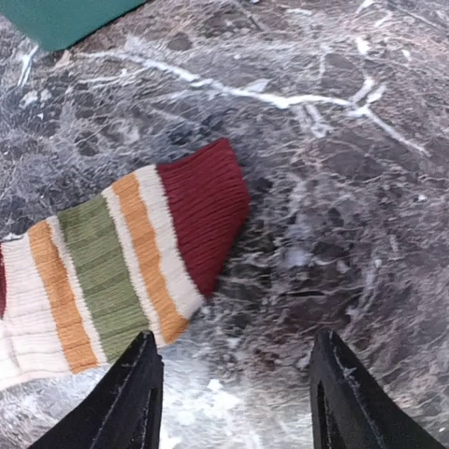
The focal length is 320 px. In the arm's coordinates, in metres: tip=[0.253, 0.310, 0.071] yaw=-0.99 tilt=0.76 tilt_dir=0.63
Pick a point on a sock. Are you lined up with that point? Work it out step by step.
Sock: pixel (49, 303)
Where the gripper would land if it went straight down: (242, 361)
Error right in the picture ≈ -0.110 m
Error up in the picture ≈ 0.026 m
Picture right, in the arm's axes = (cos(yaw), sin(yaw)) = (cos(-0.99), sin(-0.99)) = (0.549, -0.836)
Picture up, in the arm's axes = (-sin(yaw), cos(yaw)) = (0.836, 0.549)
Move = error right · picture right + error up · picture up = -0.110 · (0.549, -0.836) + 0.026 · (0.836, 0.549) = (-0.039, 0.106) m
New position = tip + move = (0.253, 0.310) + (-0.039, 0.106) = (0.214, 0.416) m
Distance to move = √((-0.039)² + 0.106²) = 0.113 m
Lined up (within 0.02 m)? 0.113 ≥ 0.02, so no
